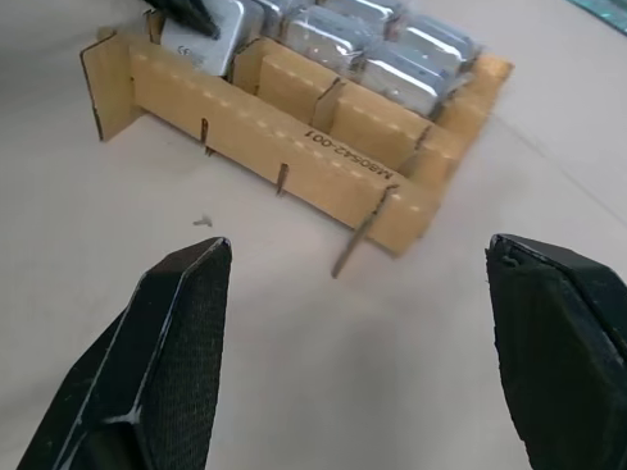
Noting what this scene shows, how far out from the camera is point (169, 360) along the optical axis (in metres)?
0.065

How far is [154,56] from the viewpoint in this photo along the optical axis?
0.761 feet

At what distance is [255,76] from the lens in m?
0.256

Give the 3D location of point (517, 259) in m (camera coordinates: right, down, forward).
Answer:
(0.036, 0.004, 0.089)

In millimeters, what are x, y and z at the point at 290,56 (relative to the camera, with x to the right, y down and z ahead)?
(-12, -91, 256)

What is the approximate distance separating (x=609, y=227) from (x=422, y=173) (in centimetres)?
12.8

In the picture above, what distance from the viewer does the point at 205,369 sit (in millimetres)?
81

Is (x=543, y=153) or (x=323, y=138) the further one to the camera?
(x=543, y=153)

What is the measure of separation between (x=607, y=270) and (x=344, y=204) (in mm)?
160

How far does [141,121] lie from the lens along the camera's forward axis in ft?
0.844

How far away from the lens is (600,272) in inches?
2.88

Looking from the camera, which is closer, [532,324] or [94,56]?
[532,324]

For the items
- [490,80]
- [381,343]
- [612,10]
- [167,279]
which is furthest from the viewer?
[612,10]

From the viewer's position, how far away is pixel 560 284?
0.072 m

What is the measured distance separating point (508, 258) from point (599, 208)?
242 mm

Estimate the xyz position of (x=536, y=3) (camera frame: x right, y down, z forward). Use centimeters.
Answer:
(19.9, -20.8, 44.4)

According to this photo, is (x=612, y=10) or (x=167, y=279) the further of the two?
(x=612, y=10)

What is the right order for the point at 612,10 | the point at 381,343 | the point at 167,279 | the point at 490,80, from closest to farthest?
the point at 167,279 < the point at 381,343 < the point at 490,80 < the point at 612,10

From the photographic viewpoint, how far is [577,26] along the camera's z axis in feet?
1.423

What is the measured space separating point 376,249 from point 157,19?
0.153 metres

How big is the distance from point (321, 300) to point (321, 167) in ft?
0.190

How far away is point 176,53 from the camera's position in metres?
0.237

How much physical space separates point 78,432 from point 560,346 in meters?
0.061
